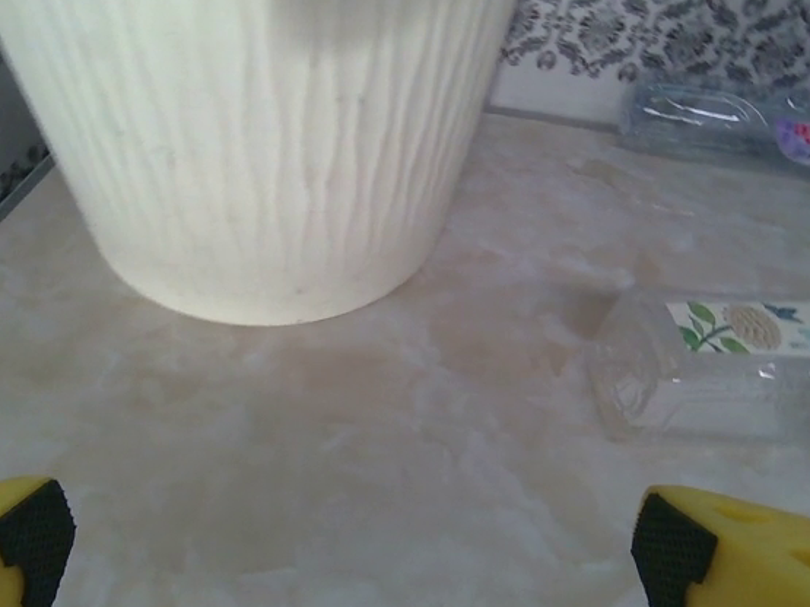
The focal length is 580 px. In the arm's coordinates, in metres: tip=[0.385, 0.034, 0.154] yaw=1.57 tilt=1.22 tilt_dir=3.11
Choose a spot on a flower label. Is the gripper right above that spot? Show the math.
Flower label: pixel (753, 329)
Going straight down, the gripper lands: below the image
Offset right in the image ≈ 0.173 m
Offset up in the image ≈ 0.116 m
Image right, in the arm's axes = (cos(yaw), sin(yaw)) = (cos(1.57), sin(1.57)) = (0.001, 1.000)
Image up, in the arm's axes = (-sin(yaw), cos(yaw)) = (-1.000, 0.001)
Move = offset right * image right + offset up * image up = 0.173 * (0.001, 1.000) + 0.116 * (-1.000, 0.001) = (-0.116, 0.173) m
New position = tip + move = (0.385, 0.034) + (-0.116, 0.173) = (0.269, 0.207) m
Length of the move = sqrt((-0.116)^2 + 0.173^2) = 0.208 m
Lined up (within 0.02 m)? 0.208 >= 0.02, so no
